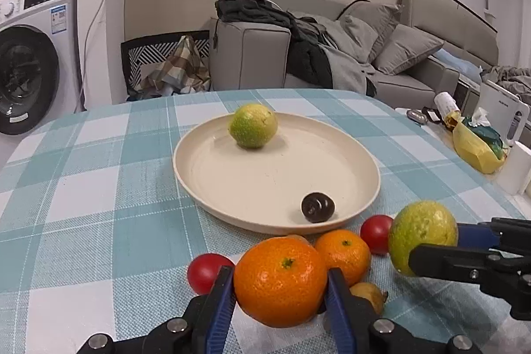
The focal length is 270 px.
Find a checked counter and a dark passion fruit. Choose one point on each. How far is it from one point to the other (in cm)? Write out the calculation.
Checked counter: pixel (81, 209), depth ≈ 19.9 cm
Dark passion fruit: pixel (317, 206), depth ≈ 20.8 cm
Offset across the image ≈ 21.0 cm
Depth offset = 20.8 - 19.9 = 0.9 cm
Distance = sqrt(offset across the image^2 + depth offset^2) = sqrt(21.0^2 + 0.9^2) = 21.0 cm
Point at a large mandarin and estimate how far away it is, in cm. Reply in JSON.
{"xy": [280, 281], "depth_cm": 10.0}
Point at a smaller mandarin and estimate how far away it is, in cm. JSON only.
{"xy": [342, 253], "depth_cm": 16.3}
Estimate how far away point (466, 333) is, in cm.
15.2
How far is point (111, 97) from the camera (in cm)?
95.2
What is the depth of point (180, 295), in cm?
16.0
